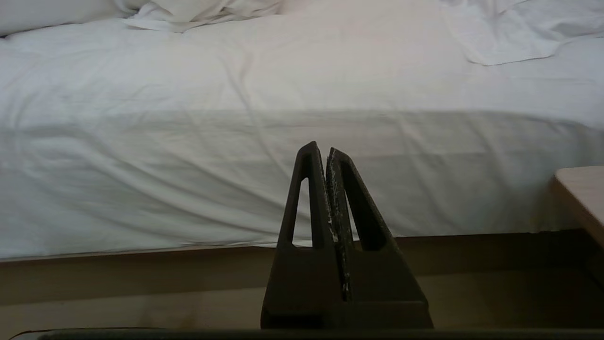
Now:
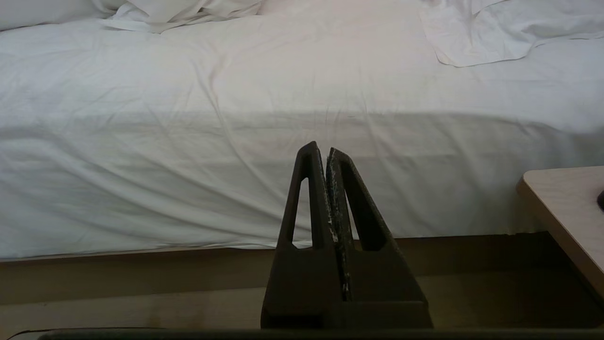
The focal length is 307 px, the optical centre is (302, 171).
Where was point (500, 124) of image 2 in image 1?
[531, 122]
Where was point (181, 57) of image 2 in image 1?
[209, 56]
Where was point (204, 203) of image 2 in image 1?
[231, 201]
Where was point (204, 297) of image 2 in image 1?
[220, 296]
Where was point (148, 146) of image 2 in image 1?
[179, 144]
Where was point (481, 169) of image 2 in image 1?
[508, 167]
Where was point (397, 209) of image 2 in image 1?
[422, 207]
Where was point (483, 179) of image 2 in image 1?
[510, 177]
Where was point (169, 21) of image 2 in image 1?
[191, 20]
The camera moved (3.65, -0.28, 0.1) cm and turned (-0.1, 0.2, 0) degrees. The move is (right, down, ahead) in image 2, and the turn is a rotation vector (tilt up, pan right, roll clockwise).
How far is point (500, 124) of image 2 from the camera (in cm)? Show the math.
In image 1: (531, 122)
Lens distortion: small
Without the rotation = (531, 122) rotated by (0.1, -0.2, 0) degrees = (529, 122)
Parallax in x = 529 - 500 = 29 px
Pixels from centre = 529 - 302 = 227 px
Depth = (focal length * move right - pixels from centre * move ahead) / parallax = (307 * 3.65 - 227 * 0.1) / 29 = (1120.55 - 22.7) / 29 = 1097.85 / 29 = 37.9 cm
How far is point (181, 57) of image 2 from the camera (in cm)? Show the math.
In image 1: (209, 56)
Lens distortion: small
Without the rotation = (209, 56) rotated by (0.1, -0.2, 0) degrees = (208, 55)
Parallax in x = 208 - 181 = 27 px
Pixels from centre = 208 - 302 = -94 px
Depth = (focal length * move right - pixels from centre * move ahead) / parallax = (307 * 3.65 - (-94) * 0.1) / 27 = (1120.55 - (-9.4)) / 27 = 1129.95 / 27 = 41.9 cm
